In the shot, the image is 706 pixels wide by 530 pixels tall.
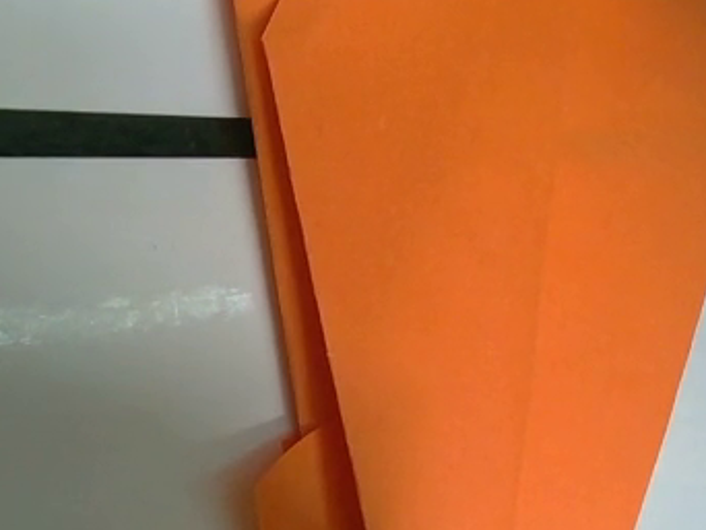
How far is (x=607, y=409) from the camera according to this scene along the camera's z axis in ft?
0.403

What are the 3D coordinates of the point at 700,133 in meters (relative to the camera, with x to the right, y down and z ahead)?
(0.059, -0.022, 0.140)

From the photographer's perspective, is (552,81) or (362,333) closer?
(362,333)

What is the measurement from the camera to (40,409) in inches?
2.80

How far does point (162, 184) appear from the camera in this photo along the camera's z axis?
3.12 inches

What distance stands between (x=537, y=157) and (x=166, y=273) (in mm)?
57

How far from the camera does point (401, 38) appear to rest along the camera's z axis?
98mm

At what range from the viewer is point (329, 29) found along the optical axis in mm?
92

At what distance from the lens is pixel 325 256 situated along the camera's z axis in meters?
0.090

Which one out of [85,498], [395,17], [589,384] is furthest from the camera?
[589,384]

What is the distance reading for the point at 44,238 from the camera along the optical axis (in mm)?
72

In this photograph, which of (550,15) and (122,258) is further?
(550,15)

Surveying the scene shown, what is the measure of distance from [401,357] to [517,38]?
46 mm

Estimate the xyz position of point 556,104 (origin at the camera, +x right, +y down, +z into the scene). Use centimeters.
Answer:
(2.8, -2.2, 11.6)

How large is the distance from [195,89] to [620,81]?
72 millimetres

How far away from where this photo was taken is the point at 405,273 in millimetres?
97

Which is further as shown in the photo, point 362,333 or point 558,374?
point 558,374

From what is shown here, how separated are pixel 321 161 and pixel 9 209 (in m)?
0.033

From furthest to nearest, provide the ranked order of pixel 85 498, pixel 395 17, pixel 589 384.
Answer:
pixel 589 384 > pixel 395 17 > pixel 85 498

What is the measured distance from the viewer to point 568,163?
0.117 meters

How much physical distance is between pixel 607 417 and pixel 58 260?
8.5cm

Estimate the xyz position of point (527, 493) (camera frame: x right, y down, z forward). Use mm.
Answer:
(24, 32, 111)

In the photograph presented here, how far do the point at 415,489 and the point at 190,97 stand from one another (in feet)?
0.168
